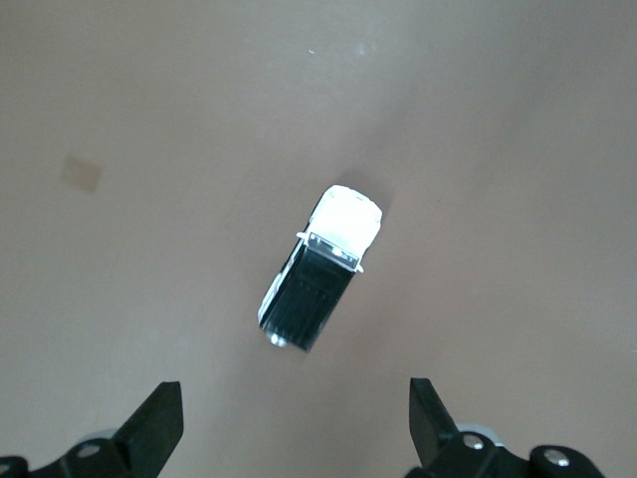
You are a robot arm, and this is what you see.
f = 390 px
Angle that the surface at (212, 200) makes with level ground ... 0 degrees
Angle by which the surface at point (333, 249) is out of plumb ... 54 degrees
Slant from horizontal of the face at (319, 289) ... 1 degree
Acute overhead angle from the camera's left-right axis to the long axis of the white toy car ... 57 degrees
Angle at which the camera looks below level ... 82 degrees
